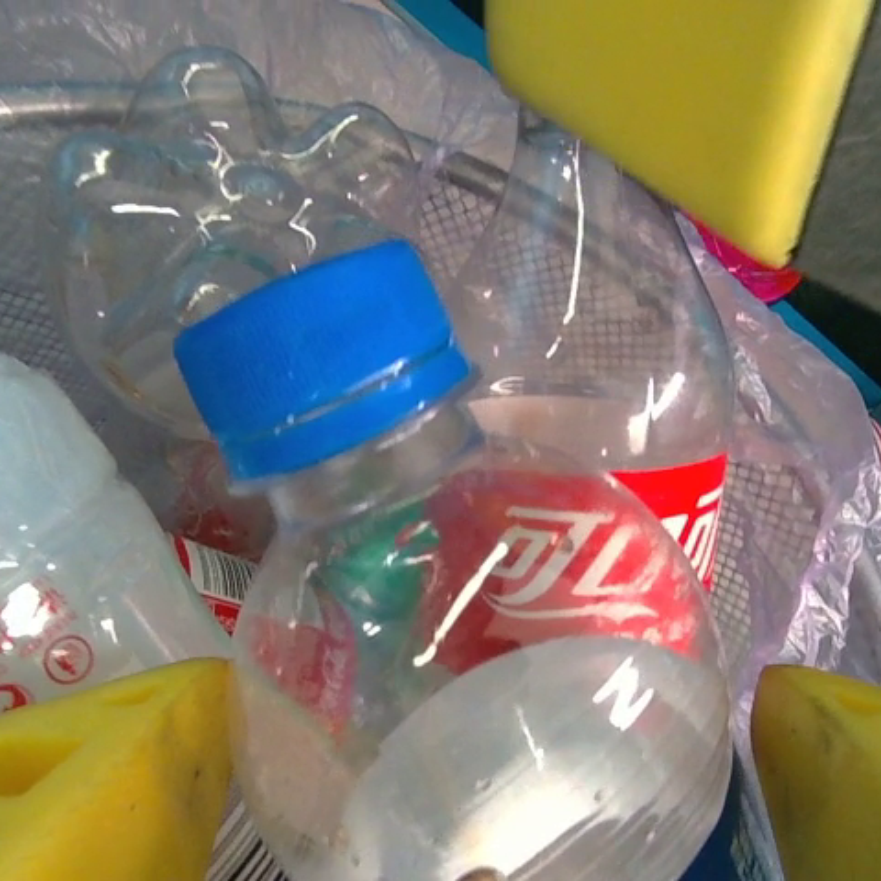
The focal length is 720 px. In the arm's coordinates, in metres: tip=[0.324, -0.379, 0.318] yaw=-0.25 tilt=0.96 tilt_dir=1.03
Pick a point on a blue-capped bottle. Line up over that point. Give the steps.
Blue-capped bottle: at (501, 606)
Spot straight below the gripper: (492, 701)
Error right in the image ≈ -0.006 m
Error up in the image ≈ 0.008 m
Image right, in the arm's axes = (cos(yaw), sin(yaw)) = (cos(-0.25), sin(-0.25)) = (0.969, -0.247)
Image up, in the arm's axes = (-sin(yaw), cos(yaw)) = (0.247, 0.969)
Move = error right × image right + error up × image up = -0.006 × (0.969, -0.247) + 0.008 × (0.247, 0.969) = (-0.004, 0.009) m
Goal = tip + move = (0.324, -0.379) + (-0.004, 0.009) = (0.320, -0.370) m
Distance to move = √((-0.004)² + 0.009²) = 0.010 m
Lined up before the move (within 0.02 m)? 0.010 < 0.02, so yes
